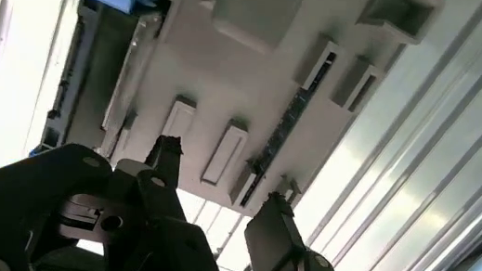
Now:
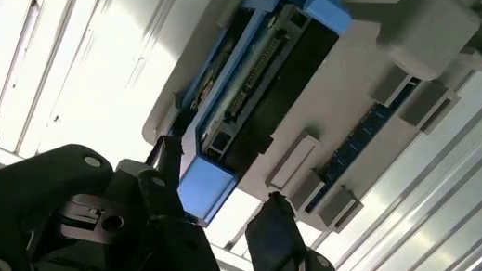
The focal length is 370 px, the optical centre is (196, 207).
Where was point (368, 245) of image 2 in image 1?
[325, 236]
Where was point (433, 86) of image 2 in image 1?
[360, 64]
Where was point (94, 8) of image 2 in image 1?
out of view
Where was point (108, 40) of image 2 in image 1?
[18, 48]
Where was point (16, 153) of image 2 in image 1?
out of view
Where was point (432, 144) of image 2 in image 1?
[375, 125]
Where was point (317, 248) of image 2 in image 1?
hidden
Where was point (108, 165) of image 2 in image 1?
on the gripper
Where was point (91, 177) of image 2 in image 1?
on the gripper
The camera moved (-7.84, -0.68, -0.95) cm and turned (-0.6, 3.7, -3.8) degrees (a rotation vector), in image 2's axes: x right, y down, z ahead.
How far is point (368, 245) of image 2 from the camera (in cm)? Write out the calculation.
Match in image 1: (325, 236)
Lens distortion: small
Without the rotation = (325, 236) rotated by (0.6, -3.7, 3.8) degrees = (297, 239)
Shift in x = 297 - 368 = -71 px
Pixels from centre = 297 - 196 = 101 px
Depth = (focal length · move right - pixels from centre · move ahead) / shift = (370 · (-7.84) - 101 · (-0.95)) / (-71) = (-2900.8 - (-95.95)) / (-71) = -2804.85 / (-71) = 39.5 cm
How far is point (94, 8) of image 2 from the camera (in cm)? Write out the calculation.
Match in image 1: out of view, so can't triangulate
Depth by eye ≈ 26.6 cm
